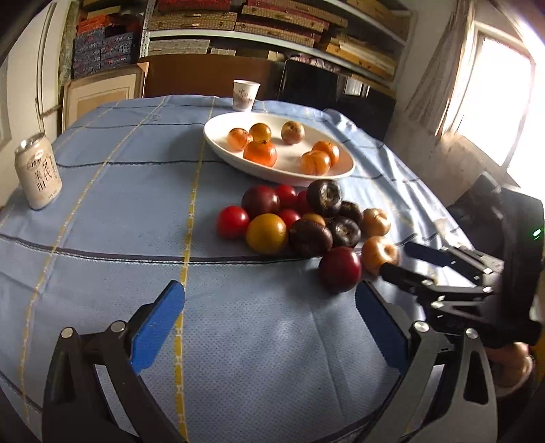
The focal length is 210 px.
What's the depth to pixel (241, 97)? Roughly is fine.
That's 47 centimeters.

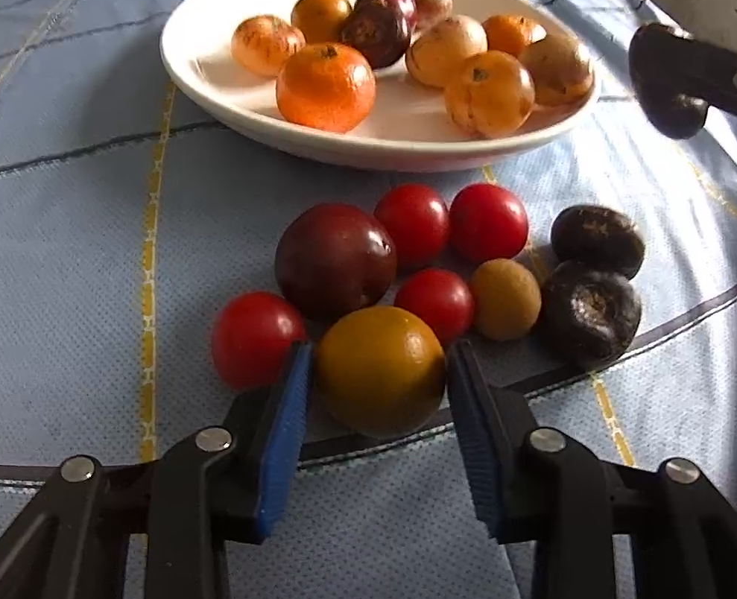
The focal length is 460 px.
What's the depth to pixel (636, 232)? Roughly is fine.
That's 16 centimeters.

